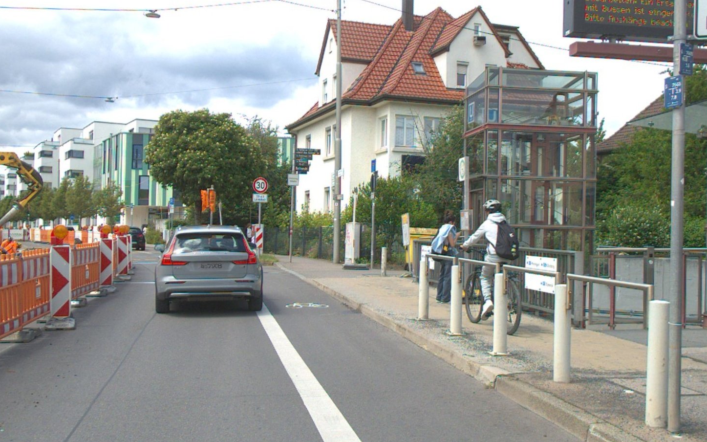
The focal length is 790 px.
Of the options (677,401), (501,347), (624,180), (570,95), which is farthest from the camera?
(624,180)

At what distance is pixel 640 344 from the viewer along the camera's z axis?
30.2 feet

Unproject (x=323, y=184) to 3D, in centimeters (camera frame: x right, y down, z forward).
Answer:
(-166, -192, 4361)

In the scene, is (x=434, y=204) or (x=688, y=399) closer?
(x=688, y=399)

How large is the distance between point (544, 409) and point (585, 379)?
78cm

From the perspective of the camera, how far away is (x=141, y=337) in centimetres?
1043

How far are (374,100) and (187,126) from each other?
9.72 meters

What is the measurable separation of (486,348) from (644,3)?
372 centimetres

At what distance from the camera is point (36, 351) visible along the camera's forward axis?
30.6 feet

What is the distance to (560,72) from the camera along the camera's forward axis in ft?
66.8

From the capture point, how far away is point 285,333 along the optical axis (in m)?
10.8

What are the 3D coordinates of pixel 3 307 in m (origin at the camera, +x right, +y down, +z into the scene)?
(-4.23, 1.00, 9.36)

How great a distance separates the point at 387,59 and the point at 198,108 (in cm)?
1040

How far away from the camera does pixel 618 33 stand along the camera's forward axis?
712 cm

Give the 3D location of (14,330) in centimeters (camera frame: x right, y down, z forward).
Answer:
(-424, 131, 969)

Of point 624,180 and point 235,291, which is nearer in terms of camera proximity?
point 235,291

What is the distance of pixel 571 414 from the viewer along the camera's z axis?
234 inches

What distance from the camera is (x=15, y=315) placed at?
9.85m

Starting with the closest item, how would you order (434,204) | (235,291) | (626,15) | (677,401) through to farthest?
(677,401) → (626,15) → (235,291) → (434,204)

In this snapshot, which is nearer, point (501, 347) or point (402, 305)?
point (501, 347)

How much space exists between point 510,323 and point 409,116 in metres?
29.5

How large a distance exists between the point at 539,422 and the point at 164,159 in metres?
35.5

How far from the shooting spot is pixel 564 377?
276 inches
